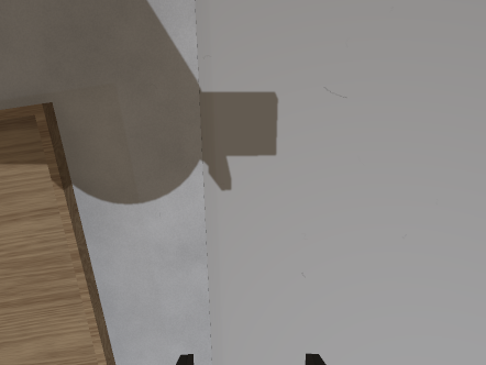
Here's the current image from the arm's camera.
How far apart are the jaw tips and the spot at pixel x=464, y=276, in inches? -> 6.1 inches
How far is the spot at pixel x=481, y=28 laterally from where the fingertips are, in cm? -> 11.4 centimeters to the right
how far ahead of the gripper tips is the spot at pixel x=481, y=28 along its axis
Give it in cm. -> 9.2 centimeters
